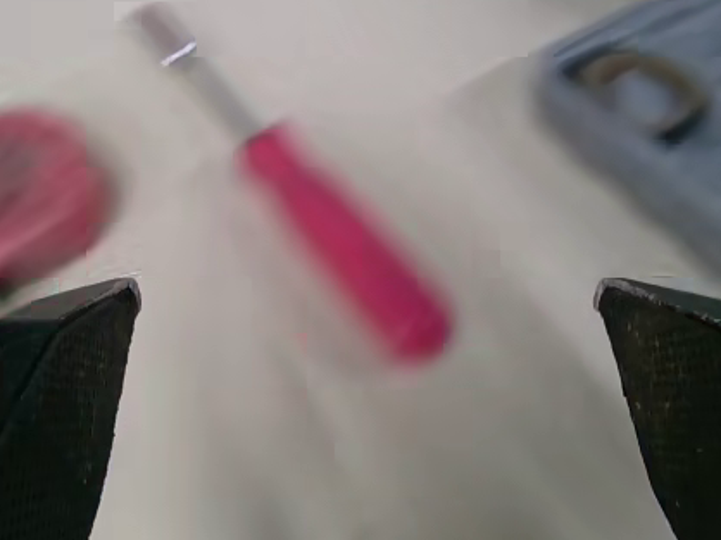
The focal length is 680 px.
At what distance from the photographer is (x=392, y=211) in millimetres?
208

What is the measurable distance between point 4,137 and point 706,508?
199 millimetres

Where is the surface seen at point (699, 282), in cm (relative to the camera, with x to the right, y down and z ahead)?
(9.7, 0.3, 20.0)

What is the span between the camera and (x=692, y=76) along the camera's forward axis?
23.9cm

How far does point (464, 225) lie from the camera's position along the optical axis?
0.678 ft

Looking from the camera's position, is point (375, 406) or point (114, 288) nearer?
point (114, 288)

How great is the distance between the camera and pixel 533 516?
15.3 cm

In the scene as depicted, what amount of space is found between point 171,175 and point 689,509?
0.562 feet

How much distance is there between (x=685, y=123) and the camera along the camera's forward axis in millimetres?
228

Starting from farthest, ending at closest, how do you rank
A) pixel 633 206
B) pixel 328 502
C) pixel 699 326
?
pixel 633 206 > pixel 328 502 > pixel 699 326

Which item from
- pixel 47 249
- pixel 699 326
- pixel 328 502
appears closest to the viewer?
pixel 699 326

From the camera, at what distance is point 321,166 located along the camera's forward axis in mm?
215

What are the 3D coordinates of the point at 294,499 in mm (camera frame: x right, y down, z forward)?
(-16, 53, 156)

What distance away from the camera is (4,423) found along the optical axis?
0.193 ft

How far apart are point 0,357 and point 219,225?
0.447ft

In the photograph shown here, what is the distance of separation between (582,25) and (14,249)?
222 millimetres

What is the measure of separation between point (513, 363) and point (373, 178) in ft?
0.238

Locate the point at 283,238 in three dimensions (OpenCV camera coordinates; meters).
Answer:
(-0.023, -0.009, 0.201)

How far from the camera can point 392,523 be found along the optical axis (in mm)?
156

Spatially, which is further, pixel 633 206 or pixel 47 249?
pixel 633 206

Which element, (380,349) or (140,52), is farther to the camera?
(140,52)

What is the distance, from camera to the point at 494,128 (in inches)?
9.07

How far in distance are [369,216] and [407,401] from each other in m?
0.060
